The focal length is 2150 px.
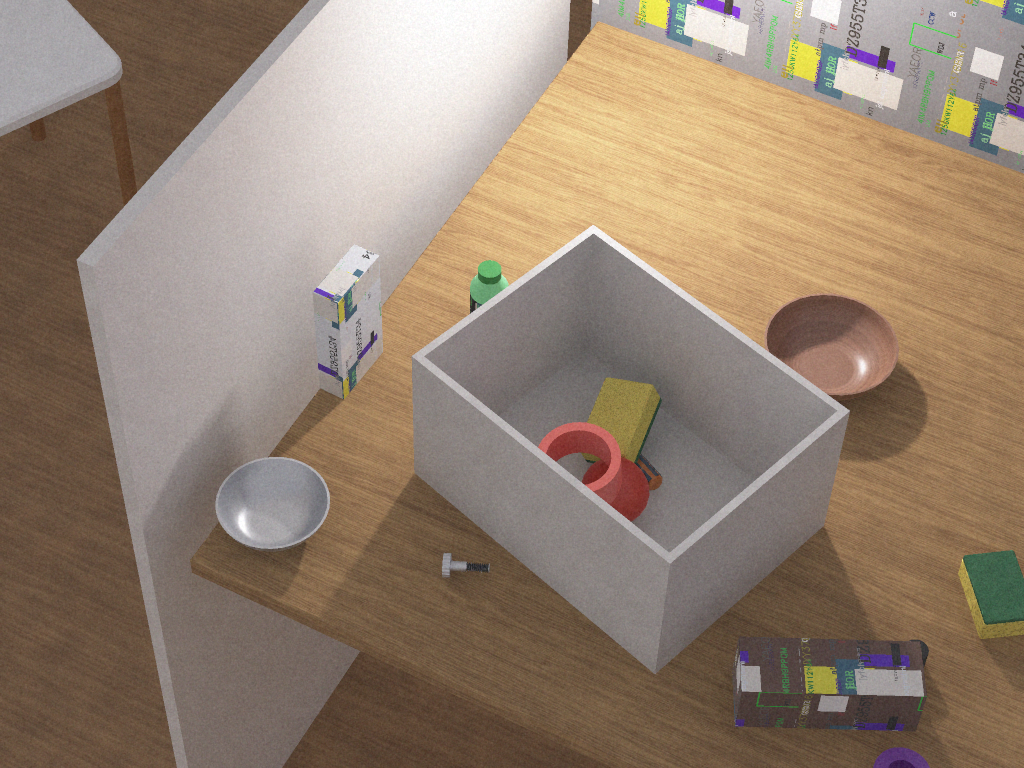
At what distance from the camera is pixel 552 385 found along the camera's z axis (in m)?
2.713

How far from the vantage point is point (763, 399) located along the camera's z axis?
8.248 ft

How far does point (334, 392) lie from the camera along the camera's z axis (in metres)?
2.695

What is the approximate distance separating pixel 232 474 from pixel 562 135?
0.751 m

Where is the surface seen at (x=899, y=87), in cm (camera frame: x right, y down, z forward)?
(53.6, -41.0, 297.7)

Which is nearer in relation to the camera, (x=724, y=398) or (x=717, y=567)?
(x=717, y=567)

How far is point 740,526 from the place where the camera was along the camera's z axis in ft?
7.785

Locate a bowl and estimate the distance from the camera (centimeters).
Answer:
(834, 343), 276.5 centimeters

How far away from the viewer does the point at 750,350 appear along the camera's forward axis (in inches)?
97.55

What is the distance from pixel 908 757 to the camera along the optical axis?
236.5 centimetres

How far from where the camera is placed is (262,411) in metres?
2.712

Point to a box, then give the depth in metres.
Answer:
(348, 321), 2.605 metres

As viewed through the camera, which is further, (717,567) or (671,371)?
(671,371)

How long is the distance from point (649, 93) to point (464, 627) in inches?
37.03

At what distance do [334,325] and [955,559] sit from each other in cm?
79.3

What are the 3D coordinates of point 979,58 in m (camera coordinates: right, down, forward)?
(0.625, -0.435, 2.875)

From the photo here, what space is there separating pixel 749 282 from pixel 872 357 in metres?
0.202

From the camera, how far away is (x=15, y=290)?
3.933m
